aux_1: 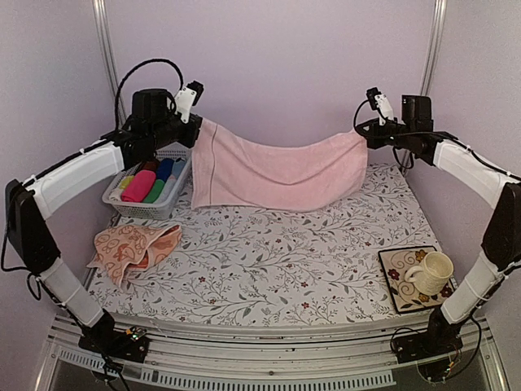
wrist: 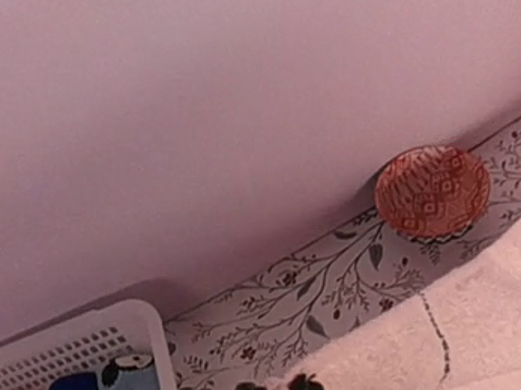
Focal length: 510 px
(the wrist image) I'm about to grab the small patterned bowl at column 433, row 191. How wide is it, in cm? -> 11.6
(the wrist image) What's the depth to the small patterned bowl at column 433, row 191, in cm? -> 53.6
